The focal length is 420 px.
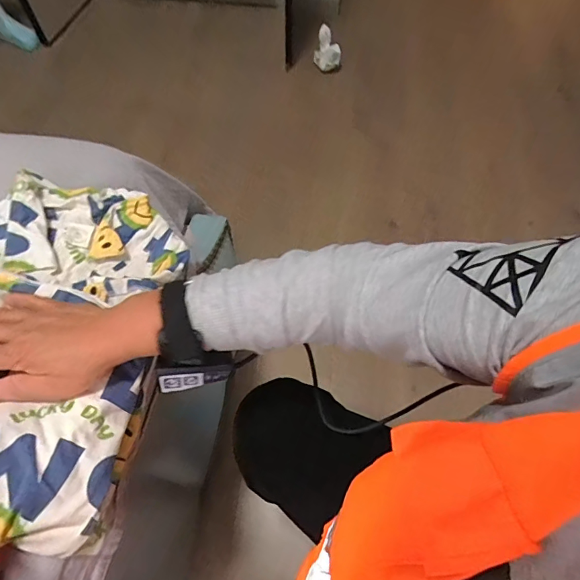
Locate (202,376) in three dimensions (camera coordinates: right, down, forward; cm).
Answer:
(-8.0, 7.9, 38.5)

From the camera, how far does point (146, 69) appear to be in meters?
1.681

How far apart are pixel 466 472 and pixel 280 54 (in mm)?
1616

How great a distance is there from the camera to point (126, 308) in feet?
1.173

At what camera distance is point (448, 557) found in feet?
0.655

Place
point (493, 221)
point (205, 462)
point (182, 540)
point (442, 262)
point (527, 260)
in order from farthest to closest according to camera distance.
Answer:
point (493, 221) > point (182, 540) > point (205, 462) > point (442, 262) > point (527, 260)

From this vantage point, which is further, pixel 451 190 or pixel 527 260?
pixel 451 190

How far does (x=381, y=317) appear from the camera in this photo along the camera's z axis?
0.293m

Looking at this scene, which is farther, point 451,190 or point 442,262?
point 451,190

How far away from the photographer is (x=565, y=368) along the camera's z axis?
18.7cm

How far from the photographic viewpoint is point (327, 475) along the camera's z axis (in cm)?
48.3

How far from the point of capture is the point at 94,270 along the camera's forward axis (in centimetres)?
46.3

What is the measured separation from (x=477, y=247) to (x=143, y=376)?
0.315m

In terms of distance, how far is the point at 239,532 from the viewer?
0.793m

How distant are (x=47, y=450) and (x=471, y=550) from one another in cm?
29.1

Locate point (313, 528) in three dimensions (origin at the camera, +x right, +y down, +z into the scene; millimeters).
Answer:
(26, 268, 475)

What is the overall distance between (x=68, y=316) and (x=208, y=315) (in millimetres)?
128

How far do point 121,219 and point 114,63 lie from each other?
1.529 metres

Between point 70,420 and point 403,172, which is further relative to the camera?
point 403,172

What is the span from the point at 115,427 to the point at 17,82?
170.7 centimetres

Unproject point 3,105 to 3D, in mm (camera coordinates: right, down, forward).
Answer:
(-1053, -678, 1553)

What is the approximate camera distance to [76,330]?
0.346m

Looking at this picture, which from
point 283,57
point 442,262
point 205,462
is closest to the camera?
point 442,262
